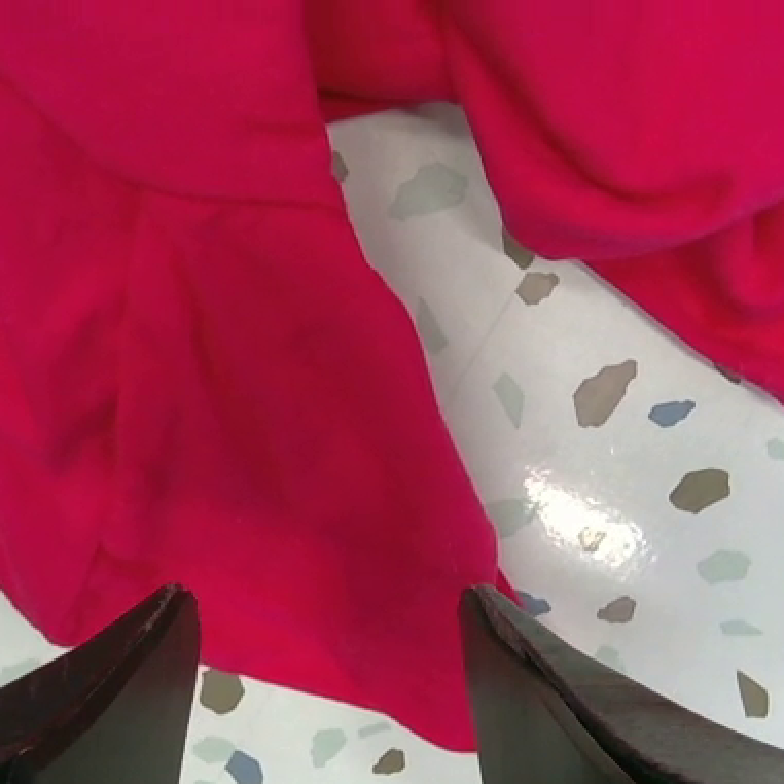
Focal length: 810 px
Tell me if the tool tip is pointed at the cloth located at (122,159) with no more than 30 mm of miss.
No
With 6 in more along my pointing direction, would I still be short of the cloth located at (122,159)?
No
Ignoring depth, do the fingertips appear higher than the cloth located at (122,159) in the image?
No
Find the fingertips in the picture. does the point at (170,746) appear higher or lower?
Lower
